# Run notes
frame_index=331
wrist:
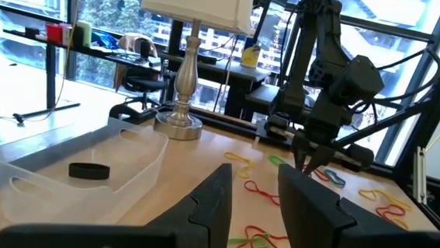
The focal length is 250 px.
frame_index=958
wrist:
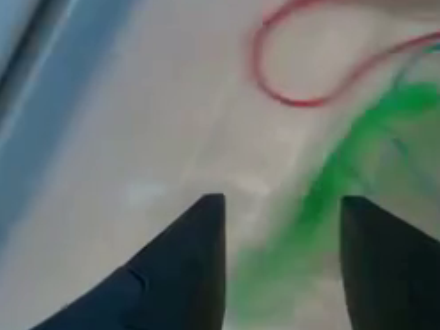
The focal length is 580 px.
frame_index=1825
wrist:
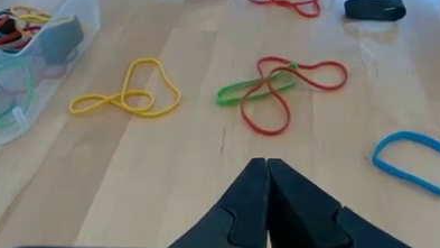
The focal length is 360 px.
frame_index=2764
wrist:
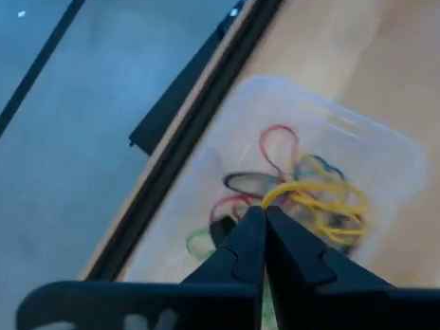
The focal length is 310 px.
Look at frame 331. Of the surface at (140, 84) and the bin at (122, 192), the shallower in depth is the bin at (122, 192).
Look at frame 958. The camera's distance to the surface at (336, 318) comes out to 0.16 metres.
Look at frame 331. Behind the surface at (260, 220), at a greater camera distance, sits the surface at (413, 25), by 2.34 metres.
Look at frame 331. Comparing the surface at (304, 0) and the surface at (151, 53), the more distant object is the surface at (151, 53).
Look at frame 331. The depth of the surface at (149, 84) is 2.70 metres.
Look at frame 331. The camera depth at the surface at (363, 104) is 0.44 metres.
